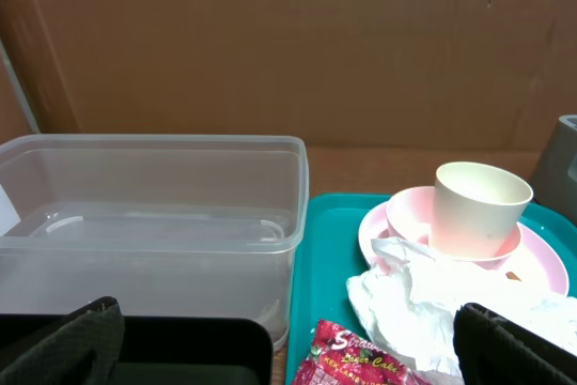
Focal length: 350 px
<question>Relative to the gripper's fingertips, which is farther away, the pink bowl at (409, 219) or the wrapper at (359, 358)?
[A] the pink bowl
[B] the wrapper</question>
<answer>[A]</answer>
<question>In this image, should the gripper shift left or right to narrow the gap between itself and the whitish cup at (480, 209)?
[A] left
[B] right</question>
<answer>[B]</answer>
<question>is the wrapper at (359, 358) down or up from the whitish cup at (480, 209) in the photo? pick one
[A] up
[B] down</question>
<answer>[B]</answer>
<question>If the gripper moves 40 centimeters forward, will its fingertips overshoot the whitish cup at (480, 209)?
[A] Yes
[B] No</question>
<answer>[A]</answer>
